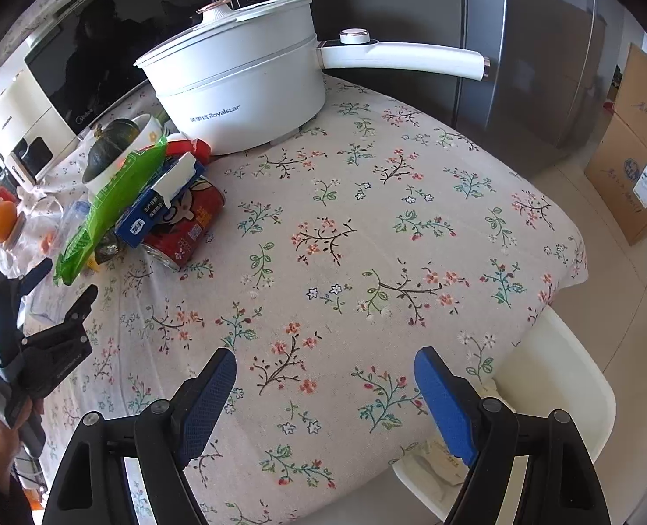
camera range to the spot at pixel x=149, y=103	0.37 metres.
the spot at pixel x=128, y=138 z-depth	0.28 metres.
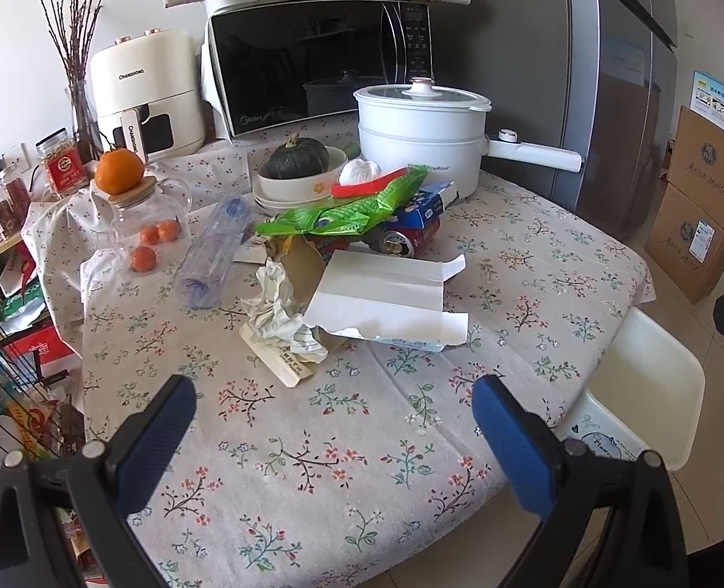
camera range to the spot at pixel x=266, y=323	0.31 metres.
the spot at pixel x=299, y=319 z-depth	0.29 metres.
